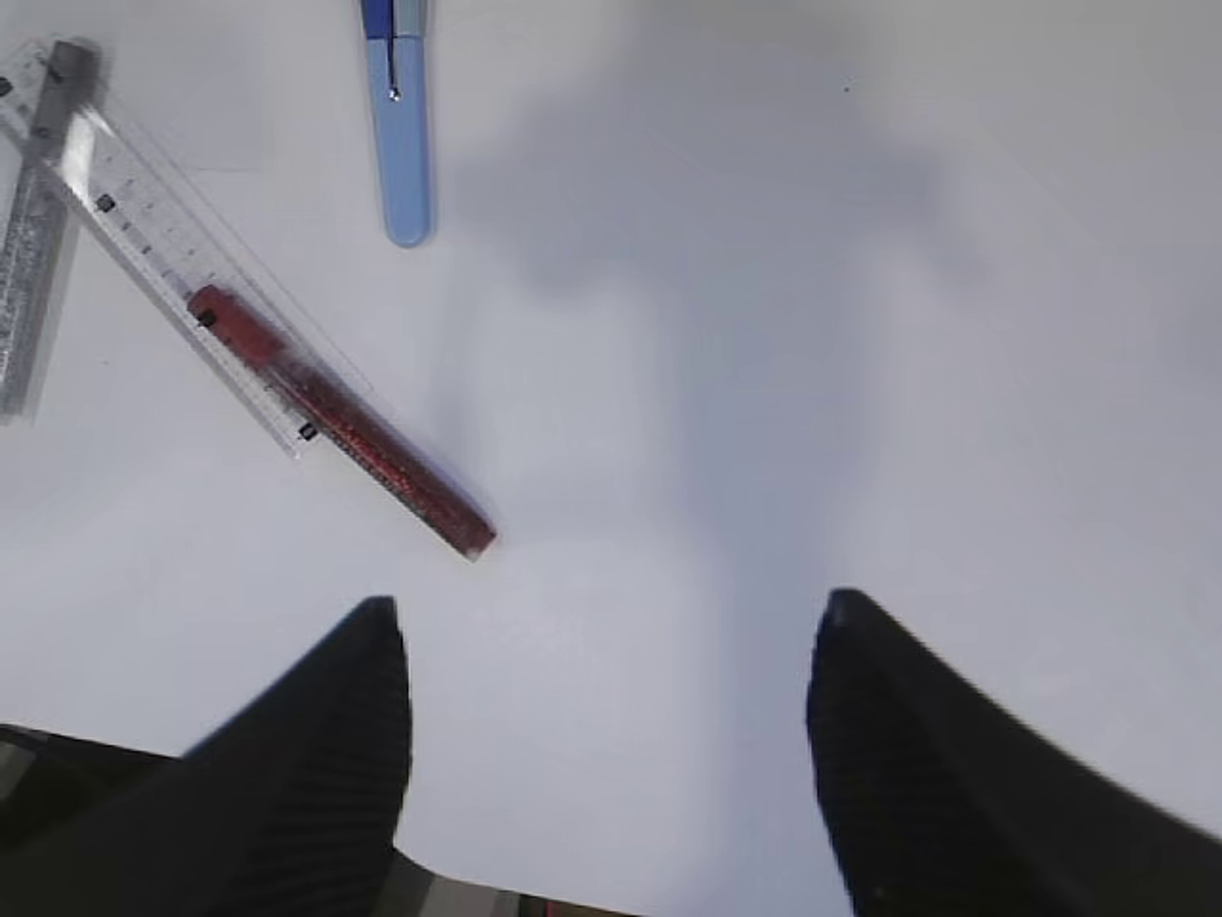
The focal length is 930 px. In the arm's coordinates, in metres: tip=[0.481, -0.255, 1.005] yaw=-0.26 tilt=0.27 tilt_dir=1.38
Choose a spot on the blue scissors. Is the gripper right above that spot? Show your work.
Blue scissors: pixel (398, 115)
Spot straight below the gripper: (606, 397)
Offset right in the picture: about -0.070 m
Offset up in the picture: about 0.096 m
Picture right, in the arm's axes = (cos(yaw), sin(yaw)) = (cos(-0.26), sin(-0.26)) = (0.966, -0.257)
Picture up, in the arm's axes = (-sin(yaw), cos(yaw)) = (0.257, 0.966)
Move = offset right * picture right + offset up * picture up = -0.070 * (0.966, -0.257) + 0.096 * (0.257, 0.966) = (-0.043, 0.111) m
Goal = tip + move = (0.481, -0.255) + (-0.043, 0.111) = (0.438, -0.144) m
Distance to move = sqrt((-0.043)^2 + 0.111^2) = 0.119 m
Lined up (within 0.02 m)? 0.119 >= 0.02, so no
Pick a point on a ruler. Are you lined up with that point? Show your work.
Ruler: pixel (155, 230)
Spot straight below the gripper: (606, 397)
Offset right in the picture: about -0.154 m
Offset up in the picture: about 0.058 m
Picture right, in the arm's axes = (cos(yaw), sin(yaw)) = (cos(-0.26), sin(-0.26)) = (0.966, -0.257)
Picture up, in the arm's axes = (-sin(yaw), cos(yaw)) = (0.257, 0.966)
Move = offset right * picture right + offset up * picture up = -0.154 * (0.966, -0.257) + 0.058 * (0.257, 0.966) = (-0.134, 0.096) m
Goal = tip + move = (0.481, -0.255) + (-0.134, 0.096) = (0.347, -0.159) m
Distance to move = sqrt((-0.134)^2 + 0.096^2) = 0.165 m
Lined up (within 0.02 m)? 0.165 >= 0.02, so no
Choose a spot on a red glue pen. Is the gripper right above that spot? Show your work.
Red glue pen: pixel (346, 423)
Spot straight below the gripper: (606, 397)
Offset right in the picture: about -0.089 m
Offset up in the picture: about -0.007 m
Picture right, in the arm's axes = (cos(yaw), sin(yaw)) = (cos(-0.26), sin(-0.26)) = (0.966, -0.257)
Picture up, in the arm's axes = (-sin(yaw), cos(yaw)) = (0.257, 0.966)
Move = offset right * picture right + offset up * picture up = -0.089 * (0.966, -0.257) + (-0.007) * (0.257, 0.966) = (-0.088, 0.016) m
Goal = tip + move = (0.481, -0.255) + (-0.088, 0.016) = (0.393, -0.239) m
Distance to move = sqrt((-0.088)^2 + 0.016^2) = 0.089 m
Lined up (within 0.02 m)? 0.089 >= 0.02, so no
